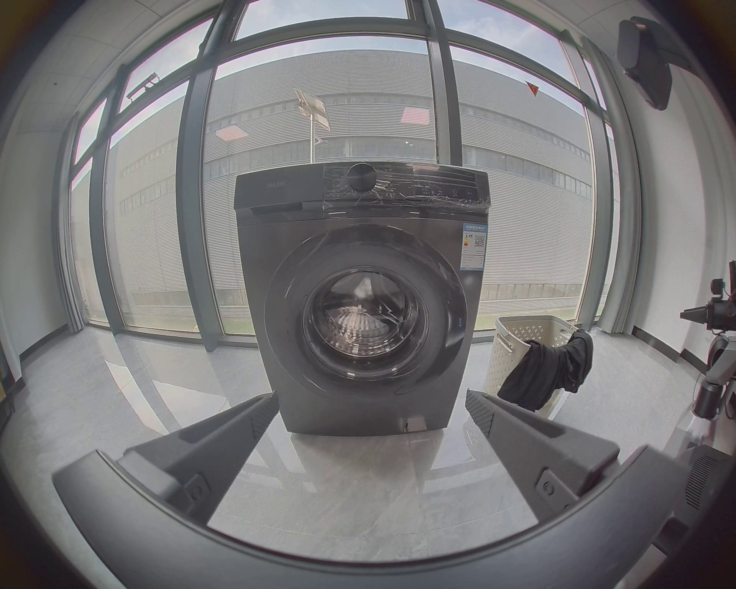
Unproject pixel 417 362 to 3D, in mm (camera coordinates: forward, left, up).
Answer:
(515, -136, -186)

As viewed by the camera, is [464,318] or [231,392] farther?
[231,392]

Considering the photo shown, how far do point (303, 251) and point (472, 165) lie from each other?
43.24 inches

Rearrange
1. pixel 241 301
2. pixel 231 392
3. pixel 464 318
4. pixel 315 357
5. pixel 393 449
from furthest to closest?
pixel 241 301 → pixel 231 392 → pixel 393 449 → pixel 315 357 → pixel 464 318

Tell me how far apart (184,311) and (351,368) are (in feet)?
4.829

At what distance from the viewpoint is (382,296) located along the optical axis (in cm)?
47.9

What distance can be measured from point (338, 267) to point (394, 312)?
18.1 centimetres

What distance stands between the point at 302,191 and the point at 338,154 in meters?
0.742

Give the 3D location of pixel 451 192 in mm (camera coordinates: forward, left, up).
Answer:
(377, -179, 217)

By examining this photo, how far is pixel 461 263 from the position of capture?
432mm

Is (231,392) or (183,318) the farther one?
(183,318)

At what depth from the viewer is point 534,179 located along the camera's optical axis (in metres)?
0.933

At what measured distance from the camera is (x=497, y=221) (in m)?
1.028

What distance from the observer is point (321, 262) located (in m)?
0.399

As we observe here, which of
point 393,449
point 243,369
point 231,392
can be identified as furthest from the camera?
point 243,369

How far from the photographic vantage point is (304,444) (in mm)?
585

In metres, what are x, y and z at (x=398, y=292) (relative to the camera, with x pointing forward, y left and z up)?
(0.472, -0.074, 0.005)

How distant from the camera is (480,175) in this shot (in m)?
0.372

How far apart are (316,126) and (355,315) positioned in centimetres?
103.5

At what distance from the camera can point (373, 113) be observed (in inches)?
32.64

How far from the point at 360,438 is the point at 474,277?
2.129ft

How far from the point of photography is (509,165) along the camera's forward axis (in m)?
0.909

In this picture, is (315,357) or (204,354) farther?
(204,354)
